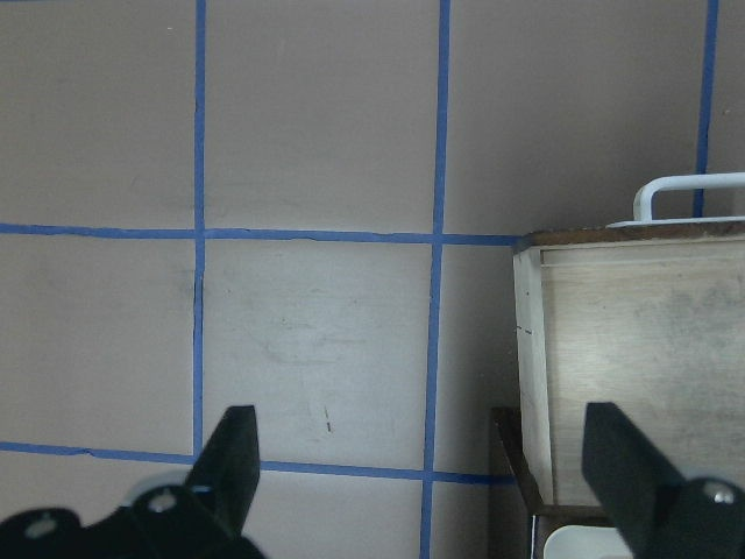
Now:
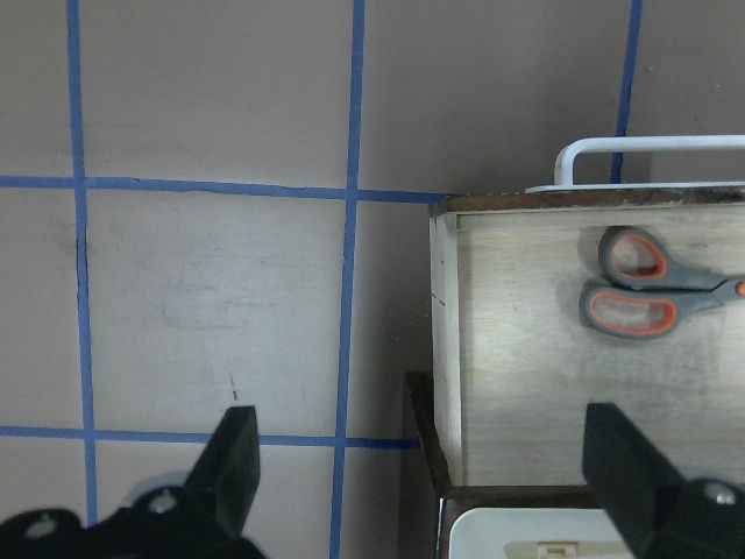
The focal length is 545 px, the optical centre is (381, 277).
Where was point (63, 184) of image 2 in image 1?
[186, 235]
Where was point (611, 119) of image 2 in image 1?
[690, 161]
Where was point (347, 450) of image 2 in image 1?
[435, 484]
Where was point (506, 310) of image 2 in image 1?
[592, 341]
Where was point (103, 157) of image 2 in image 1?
[219, 211]
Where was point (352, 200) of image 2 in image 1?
[437, 244]
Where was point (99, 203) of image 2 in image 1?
[215, 251]
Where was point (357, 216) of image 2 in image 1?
[443, 258]
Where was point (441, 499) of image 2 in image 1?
[533, 515]
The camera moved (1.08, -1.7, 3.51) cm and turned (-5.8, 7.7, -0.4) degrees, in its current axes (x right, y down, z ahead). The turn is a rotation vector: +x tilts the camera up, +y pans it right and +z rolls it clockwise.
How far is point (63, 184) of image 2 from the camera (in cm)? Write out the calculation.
In image 1: (186, 235)
Lens distortion: small
Without the rotation = (186, 235) rotated by (5.8, -7.7, 0.4) degrees = (96, 173)
Shift in x = 96 − 63 = 33 px
Pixels from centre = 96 − 381 = -285 px
Depth = (focal length × move right − pixels from centre × move ahead) / shift = (545 × 1.08 − (-285) × 3.51) / 33 = (588.6 − (-1000.35)) / 33 = 1588.95 / 33 = 48.1 cm
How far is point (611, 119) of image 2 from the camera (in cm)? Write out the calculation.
In image 1: (690, 161)
Lens distortion: small
Without the rotation = (690, 161) rotated by (5.8, -7.7, 0.4) degrees = (607, 113)
Shift in y = 113 − 119 = -6 px, too small to triangulate
Depth by eye ≈ 48.5 cm
